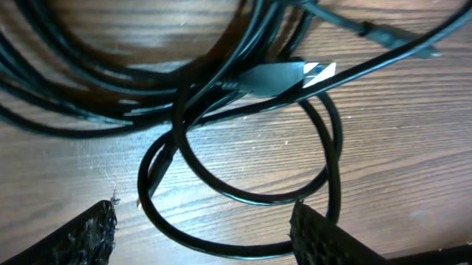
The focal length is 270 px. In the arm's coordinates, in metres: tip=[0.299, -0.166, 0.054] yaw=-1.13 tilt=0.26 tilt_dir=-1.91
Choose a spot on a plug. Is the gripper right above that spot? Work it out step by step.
Plug: pixel (393, 37)
Where the gripper would land: (186, 133)
Error right in the image: about 0.109 m
Error up in the image: about 0.038 m
Image right, in the arm's axes = (cos(yaw), sin(yaw)) = (cos(-1.13), sin(-1.13)) = (0.427, -0.904)
Image up, in the arm's axes = (-sin(yaw), cos(yaw)) = (0.904, 0.427)
Move = error right * image right + error up * image up = 0.109 * (0.427, -0.904) + 0.038 * (0.904, 0.427) = (0.081, -0.082) m
Goal = tip + move = (0.299, -0.166) + (0.081, -0.082) = (0.380, -0.248) m
Length of the move = sqrt(0.081^2 + (-0.082)^2) = 0.115 m
Lined up (within 0.02 m)? 0.115 >= 0.02, so no
